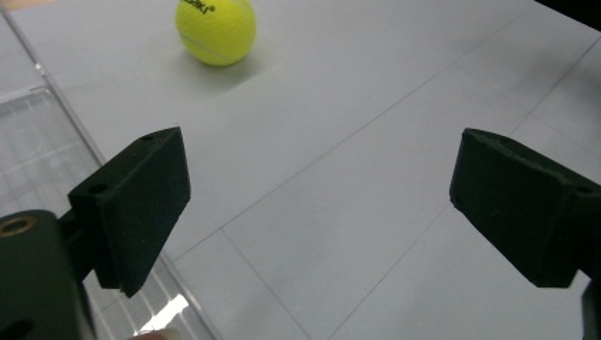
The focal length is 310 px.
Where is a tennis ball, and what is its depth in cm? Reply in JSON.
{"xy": [216, 24], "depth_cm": 23.4}
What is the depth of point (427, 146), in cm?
26.5
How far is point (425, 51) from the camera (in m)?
0.342
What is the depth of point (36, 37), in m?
0.269
